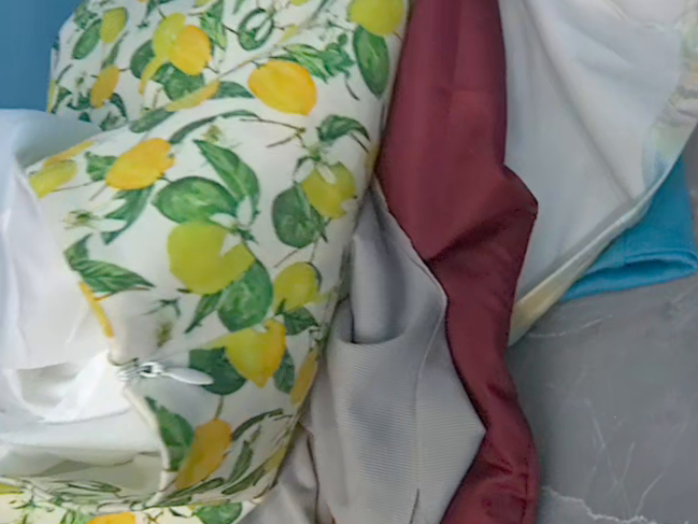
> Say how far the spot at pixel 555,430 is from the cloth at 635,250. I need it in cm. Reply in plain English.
It's about 8.2 cm.
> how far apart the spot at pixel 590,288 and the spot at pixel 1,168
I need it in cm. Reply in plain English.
Roughly 25.4 cm.
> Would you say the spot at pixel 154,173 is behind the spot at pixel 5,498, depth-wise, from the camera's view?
no
